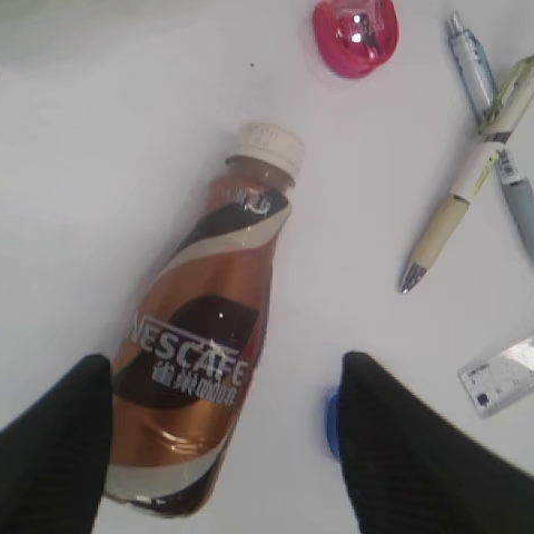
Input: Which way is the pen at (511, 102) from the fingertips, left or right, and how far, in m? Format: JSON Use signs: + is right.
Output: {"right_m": 0.141}
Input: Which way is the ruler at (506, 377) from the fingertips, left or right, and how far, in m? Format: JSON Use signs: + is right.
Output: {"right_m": 0.149}
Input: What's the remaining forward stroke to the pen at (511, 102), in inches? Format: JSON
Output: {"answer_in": 7.1}
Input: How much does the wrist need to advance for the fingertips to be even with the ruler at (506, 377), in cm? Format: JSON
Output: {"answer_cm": 14.7}
